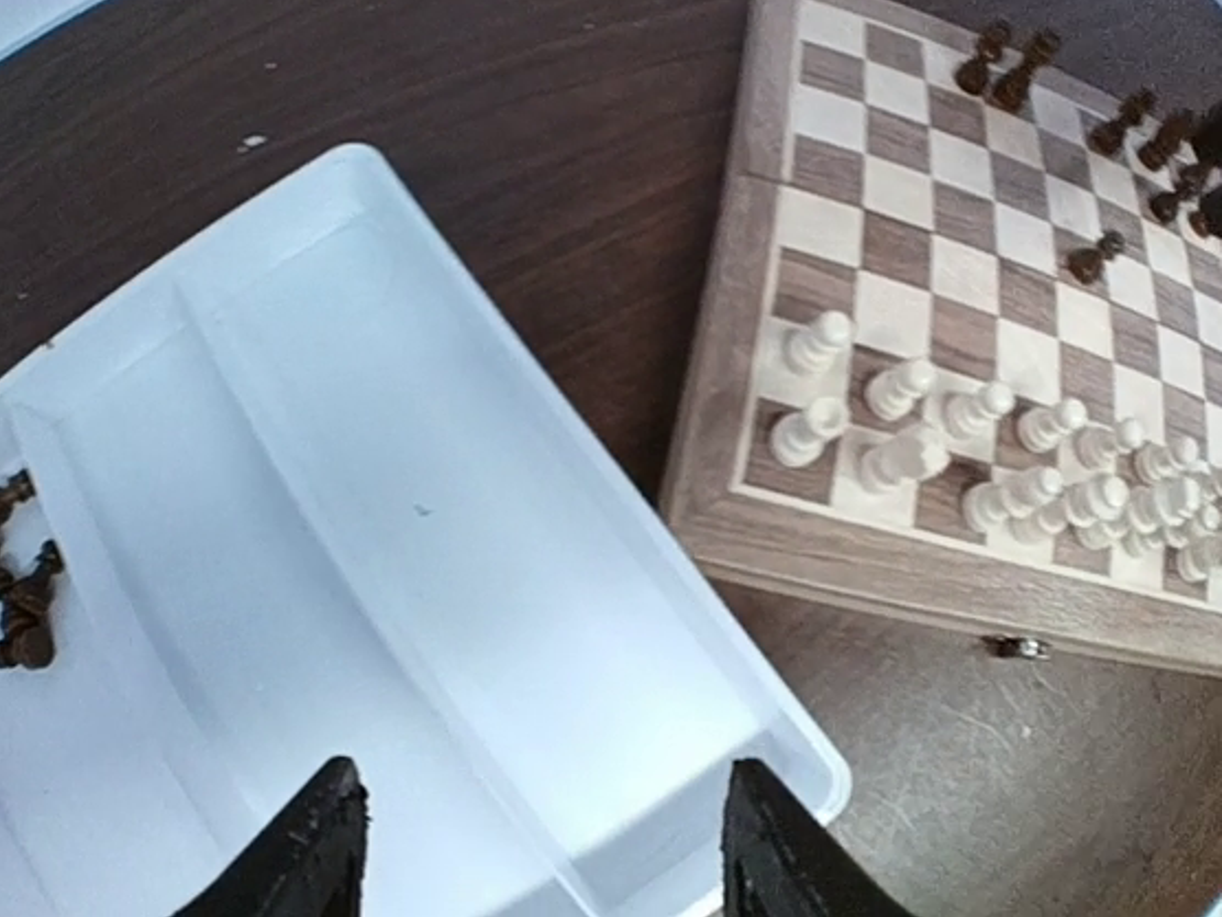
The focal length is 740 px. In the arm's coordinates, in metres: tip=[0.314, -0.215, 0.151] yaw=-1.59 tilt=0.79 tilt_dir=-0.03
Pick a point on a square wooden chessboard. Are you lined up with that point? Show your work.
Square wooden chessboard: pixel (906, 205)
Where the gripper would land if lowered vertically: (542, 731)
Gap right in the image ≈ 0.142 m
Gap up in the image ≈ 0.185 m
Image right, in the arm's axes = (cos(yaw), sin(yaw)) = (cos(-1.59), sin(-1.59)) = (-0.019, -1.000)
Image up, in the arm's axes = (-sin(yaw), cos(yaw)) = (1.000, -0.019)
Move = gap right · image right + gap up · image up = 0.142 · (-0.019, -1.000) + 0.185 · (1.000, -0.019) = (0.182, -0.146) m
Target = tip + move = (0.314, -0.215) + (0.182, -0.146) = (0.496, -0.361) m
Length of the move = √(0.182² + (-0.146)²) = 0.233 m
Lined up (within 0.02 m)? 0.233 ≥ 0.02, so no
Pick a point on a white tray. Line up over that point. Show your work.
White tray: pixel (346, 533)
Where the gripper would land if lowered vertically: (542, 731)
Gap right in the image ≈ -0.066 m
Gap up in the image ≈ 0.064 m
Image right, in the arm's axes = (cos(yaw), sin(yaw)) = (cos(-1.59), sin(-1.59)) = (-0.019, -1.000)
Image up, in the arm's axes = (-sin(yaw), cos(yaw)) = (1.000, -0.019)
Move = gap right · image right + gap up · image up = -0.066 · (-0.019, -1.000) + 0.064 · (1.000, -0.019) = (0.065, 0.065) m
Target = tip + move = (0.314, -0.215) + (0.065, 0.065) = (0.379, -0.150) m
Length of the move = √(0.065² + 0.065²) = 0.092 m
Lined up before moving (within 0.02 m)? 0.092 ≥ 0.02, so no
